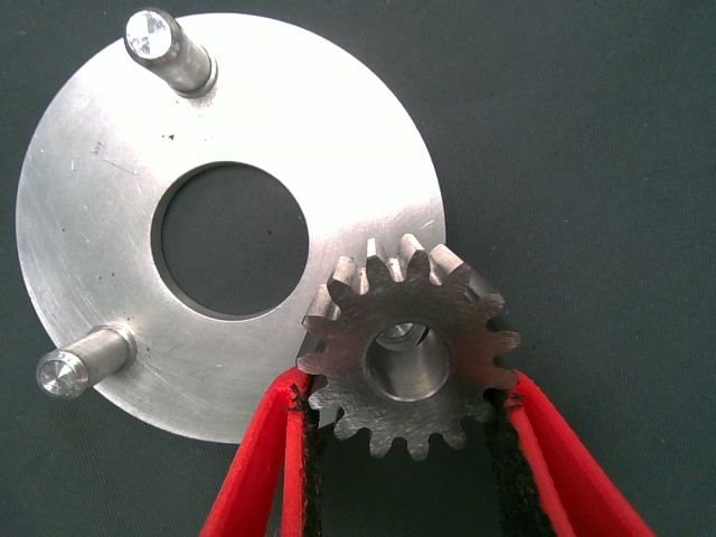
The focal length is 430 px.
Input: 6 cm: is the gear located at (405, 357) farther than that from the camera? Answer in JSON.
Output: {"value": true}
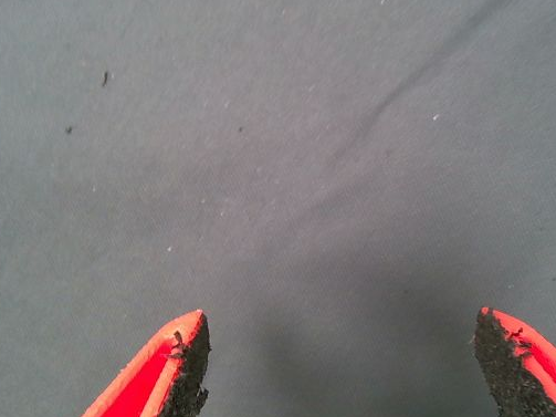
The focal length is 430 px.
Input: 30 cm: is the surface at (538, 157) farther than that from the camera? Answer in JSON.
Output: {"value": false}
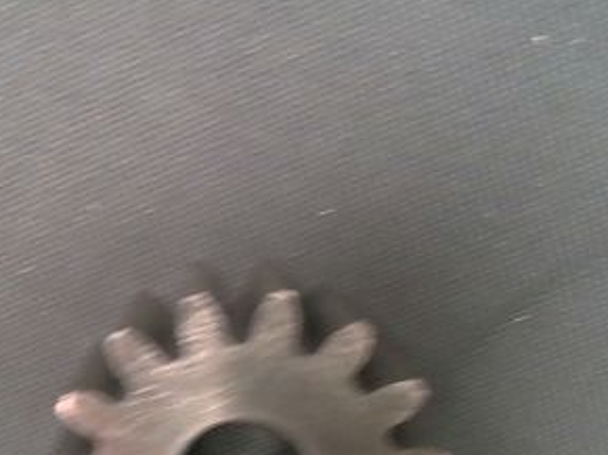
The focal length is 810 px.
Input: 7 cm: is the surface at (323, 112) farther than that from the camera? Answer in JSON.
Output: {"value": true}
